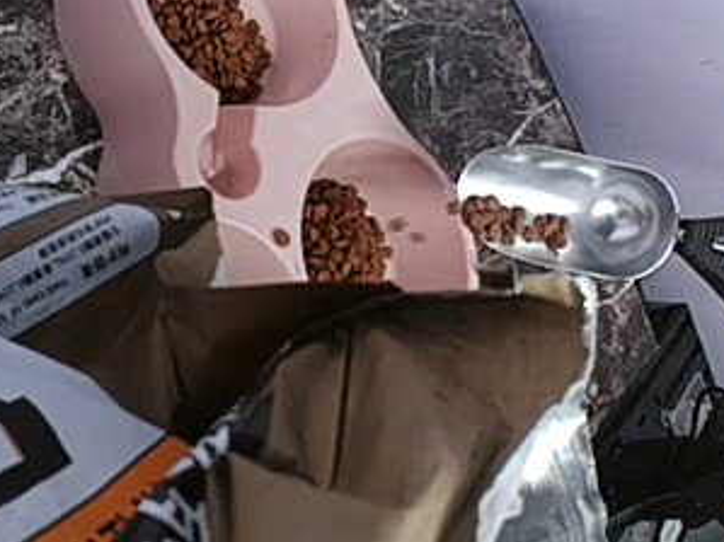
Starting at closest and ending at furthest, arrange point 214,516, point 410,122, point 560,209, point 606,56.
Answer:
point 214,516 < point 560,209 < point 410,122 < point 606,56

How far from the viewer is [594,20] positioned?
0.70 metres

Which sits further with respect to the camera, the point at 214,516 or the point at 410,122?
the point at 410,122

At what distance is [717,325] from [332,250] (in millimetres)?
473

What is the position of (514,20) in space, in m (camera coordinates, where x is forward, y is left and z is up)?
(0.653, -0.128, 0.201)

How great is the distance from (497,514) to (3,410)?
0.07 m

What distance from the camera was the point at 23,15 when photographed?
0.36m

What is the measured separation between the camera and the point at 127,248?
0.19 m

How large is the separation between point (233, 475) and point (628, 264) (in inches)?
14.55

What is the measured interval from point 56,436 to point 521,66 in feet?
1.96

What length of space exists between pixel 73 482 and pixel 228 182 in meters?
0.29

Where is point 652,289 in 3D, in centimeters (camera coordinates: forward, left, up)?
(77.5, -28.1, -2.2)

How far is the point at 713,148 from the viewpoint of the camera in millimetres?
682

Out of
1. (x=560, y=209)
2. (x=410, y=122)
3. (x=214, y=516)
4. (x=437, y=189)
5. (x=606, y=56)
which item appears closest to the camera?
(x=214, y=516)

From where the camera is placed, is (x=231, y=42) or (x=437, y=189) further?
(x=437, y=189)

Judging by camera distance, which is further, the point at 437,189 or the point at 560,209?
the point at 437,189

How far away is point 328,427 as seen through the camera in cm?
8.2

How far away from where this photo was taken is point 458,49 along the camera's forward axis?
59.0cm

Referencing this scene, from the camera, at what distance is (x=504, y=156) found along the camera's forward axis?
1.346ft

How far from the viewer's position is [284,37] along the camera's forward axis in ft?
1.46

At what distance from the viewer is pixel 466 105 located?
581mm

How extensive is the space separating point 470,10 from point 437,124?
0.12 meters

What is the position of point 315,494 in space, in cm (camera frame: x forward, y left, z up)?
(7.4, 0.4, -2.0)
